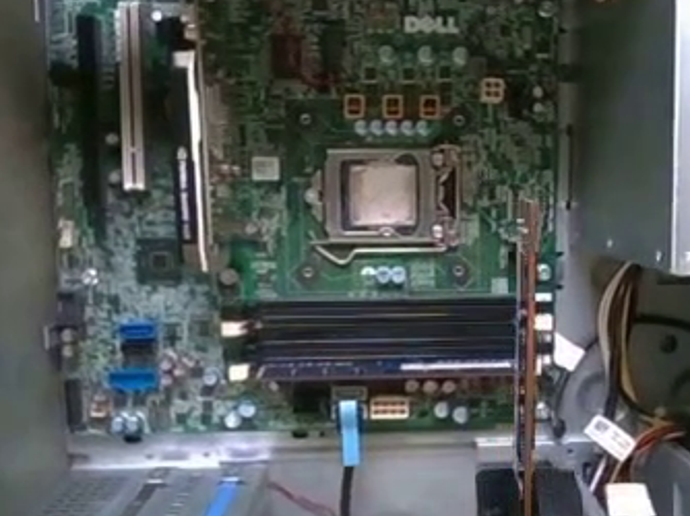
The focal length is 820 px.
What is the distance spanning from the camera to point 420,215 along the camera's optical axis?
40.3 centimetres

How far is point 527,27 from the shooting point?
0.40 metres

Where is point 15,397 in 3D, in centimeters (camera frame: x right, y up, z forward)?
(-14.0, -6.0, 37.1)

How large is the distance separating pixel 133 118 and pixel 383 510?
0.24 metres

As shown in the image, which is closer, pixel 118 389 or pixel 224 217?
pixel 224 217

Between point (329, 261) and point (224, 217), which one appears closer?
point (224, 217)

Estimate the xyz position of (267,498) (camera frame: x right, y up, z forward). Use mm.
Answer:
(-39, -125, 431)

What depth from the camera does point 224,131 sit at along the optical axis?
370 millimetres

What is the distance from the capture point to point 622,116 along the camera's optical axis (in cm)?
32.0

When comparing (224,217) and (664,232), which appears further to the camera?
(224,217)

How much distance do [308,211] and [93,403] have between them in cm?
14.2

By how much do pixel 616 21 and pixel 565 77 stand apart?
80 millimetres

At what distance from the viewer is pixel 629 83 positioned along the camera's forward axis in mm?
313

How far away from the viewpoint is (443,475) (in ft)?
1.43

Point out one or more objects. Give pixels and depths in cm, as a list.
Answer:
- processor socket [389,195]: 40.4 cm

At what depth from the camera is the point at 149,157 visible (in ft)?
1.33

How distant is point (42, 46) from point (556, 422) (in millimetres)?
311

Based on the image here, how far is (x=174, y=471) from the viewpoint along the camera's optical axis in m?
0.42
